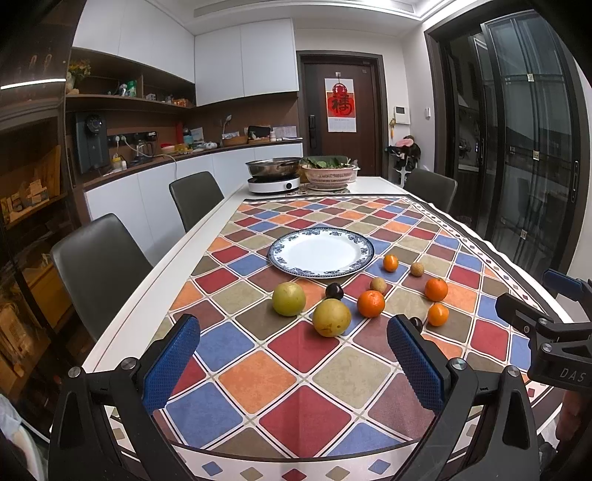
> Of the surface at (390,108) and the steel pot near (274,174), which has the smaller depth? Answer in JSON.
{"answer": "steel pot near (274,174)"}
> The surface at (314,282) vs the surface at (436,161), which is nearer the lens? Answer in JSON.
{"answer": "surface at (314,282)"}
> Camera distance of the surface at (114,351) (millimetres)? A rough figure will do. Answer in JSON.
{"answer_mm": 242}
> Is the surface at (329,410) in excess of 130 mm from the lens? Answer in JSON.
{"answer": true}
